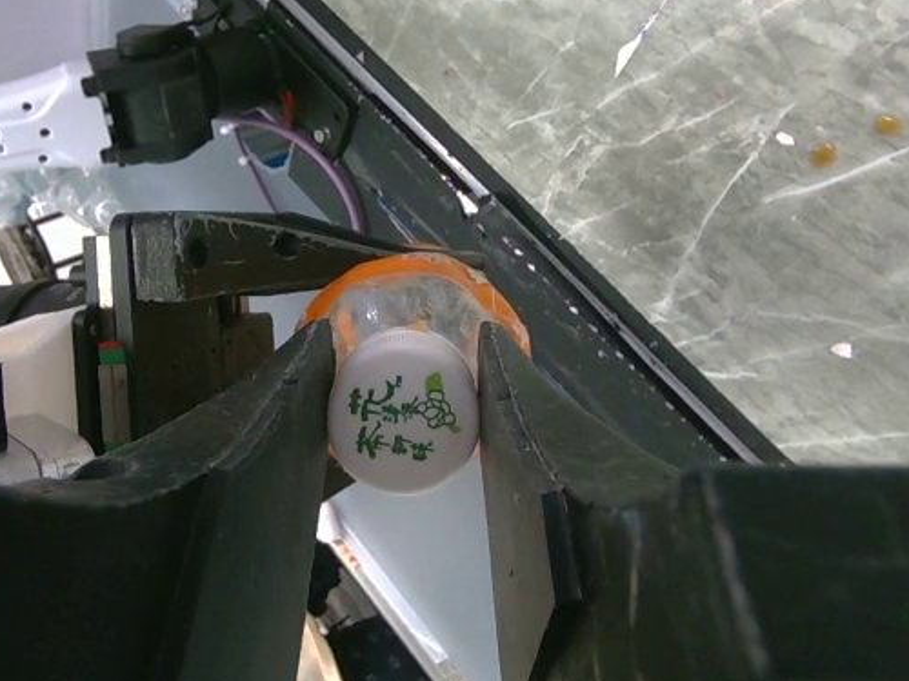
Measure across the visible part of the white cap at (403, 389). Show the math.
Physical span ≈ 3.0 cm
Endpoints: (403, 329), (403, 491)
Span in pixels = 491 - 329 = 162 px
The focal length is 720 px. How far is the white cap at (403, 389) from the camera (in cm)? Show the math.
Depth = focal length · physical span / span in pixels = 720 · 3.0 / 162 = 13.3 cm
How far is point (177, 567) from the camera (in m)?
0.061
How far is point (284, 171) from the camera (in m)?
0.623
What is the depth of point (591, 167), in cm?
40.3
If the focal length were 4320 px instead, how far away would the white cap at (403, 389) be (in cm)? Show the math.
Depth = focal length · physical span / span in pixels = 4320 · 3.0 / 162 = 80.0 cm
